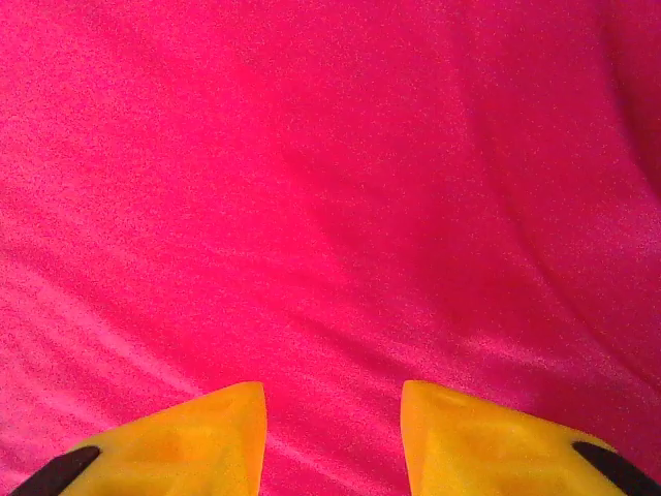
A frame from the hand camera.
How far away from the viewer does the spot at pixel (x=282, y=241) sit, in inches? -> 4.5 inches.
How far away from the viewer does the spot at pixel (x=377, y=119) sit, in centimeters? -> 9.1 centimeters.
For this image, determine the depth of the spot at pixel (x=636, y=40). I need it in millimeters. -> 65 millimeters.
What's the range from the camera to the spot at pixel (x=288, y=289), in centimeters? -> 11.9 centimeters.
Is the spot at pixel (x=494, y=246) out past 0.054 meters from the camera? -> Yes.
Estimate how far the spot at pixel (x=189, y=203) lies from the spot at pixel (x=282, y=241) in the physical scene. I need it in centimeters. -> 3.6 centimeters.
